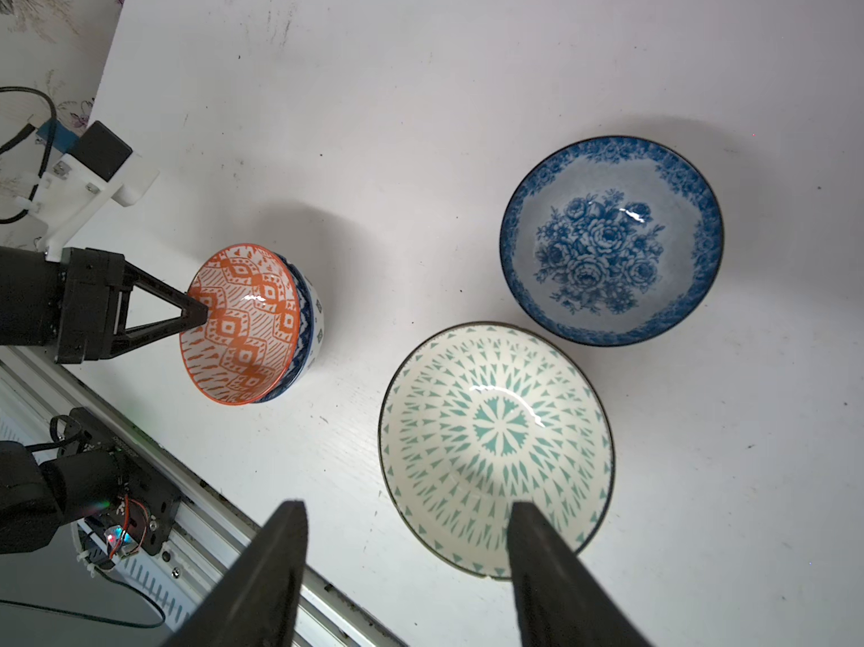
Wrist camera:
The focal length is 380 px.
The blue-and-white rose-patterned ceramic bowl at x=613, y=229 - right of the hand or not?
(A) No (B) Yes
(B) Yes
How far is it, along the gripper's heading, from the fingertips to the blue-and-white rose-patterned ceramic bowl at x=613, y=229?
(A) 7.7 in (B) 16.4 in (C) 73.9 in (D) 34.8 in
(A) 7.7 in
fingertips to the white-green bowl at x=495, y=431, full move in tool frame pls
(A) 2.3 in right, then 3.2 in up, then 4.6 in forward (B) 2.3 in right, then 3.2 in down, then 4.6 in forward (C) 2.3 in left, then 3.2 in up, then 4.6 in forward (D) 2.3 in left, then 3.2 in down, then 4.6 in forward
(B) 2.3 in right, then 3.2 in down, then 4.6 in forward
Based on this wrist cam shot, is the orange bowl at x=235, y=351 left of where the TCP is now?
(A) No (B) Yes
(B) Yes
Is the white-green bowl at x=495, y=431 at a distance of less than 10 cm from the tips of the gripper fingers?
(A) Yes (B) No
(B) No
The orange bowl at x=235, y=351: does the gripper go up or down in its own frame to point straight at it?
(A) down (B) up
(A) down
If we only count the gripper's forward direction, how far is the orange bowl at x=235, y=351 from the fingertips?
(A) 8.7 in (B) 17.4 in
(A) 8.7 in
